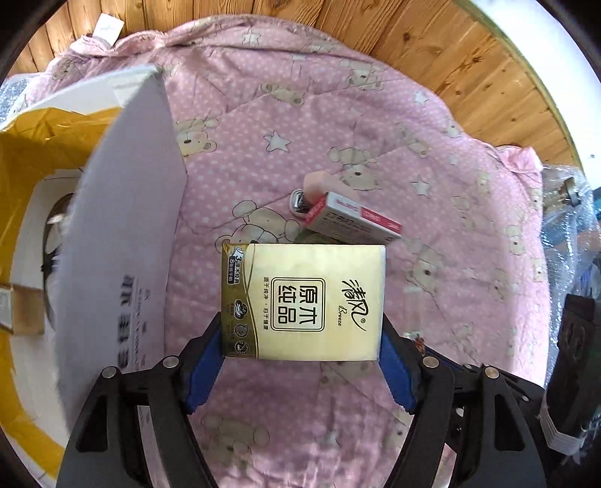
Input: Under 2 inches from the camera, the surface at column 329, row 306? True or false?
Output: false
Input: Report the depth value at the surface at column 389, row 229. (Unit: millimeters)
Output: 173 millimeters
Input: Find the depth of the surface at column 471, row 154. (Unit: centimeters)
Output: 30.4 centimeters
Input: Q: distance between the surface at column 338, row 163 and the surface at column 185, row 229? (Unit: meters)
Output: 0.163 meters
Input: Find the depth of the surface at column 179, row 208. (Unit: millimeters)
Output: 176 millimeters
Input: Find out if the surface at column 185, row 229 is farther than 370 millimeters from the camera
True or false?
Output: false
